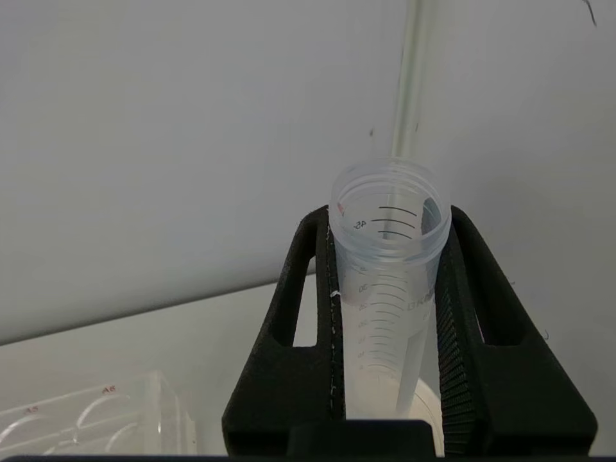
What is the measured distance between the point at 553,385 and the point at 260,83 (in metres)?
0.227

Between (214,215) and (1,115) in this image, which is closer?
(1,115)

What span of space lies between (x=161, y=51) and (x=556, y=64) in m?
0.195

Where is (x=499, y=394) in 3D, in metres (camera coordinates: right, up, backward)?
(0.043, -0.037, -0.089)

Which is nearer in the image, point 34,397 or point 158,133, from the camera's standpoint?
point 158,133

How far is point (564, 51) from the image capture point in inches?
6.10

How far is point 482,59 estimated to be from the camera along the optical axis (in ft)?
0.675

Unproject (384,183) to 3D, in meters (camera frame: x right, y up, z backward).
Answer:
(0.030, 0.019, -0.162)

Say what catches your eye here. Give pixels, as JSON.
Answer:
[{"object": "clear empty graduated tube", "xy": [387, 282]}]

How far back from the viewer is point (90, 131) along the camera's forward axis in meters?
0.254

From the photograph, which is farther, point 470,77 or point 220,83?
point 220,83

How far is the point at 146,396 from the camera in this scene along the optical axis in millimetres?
229

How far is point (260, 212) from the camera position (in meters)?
0.329

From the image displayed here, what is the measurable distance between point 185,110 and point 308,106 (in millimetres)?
77

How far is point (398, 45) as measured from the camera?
0.871 ft

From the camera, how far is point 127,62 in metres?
0.234

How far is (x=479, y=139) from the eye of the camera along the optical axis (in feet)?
0.732

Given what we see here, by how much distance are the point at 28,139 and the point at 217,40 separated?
0.119 m
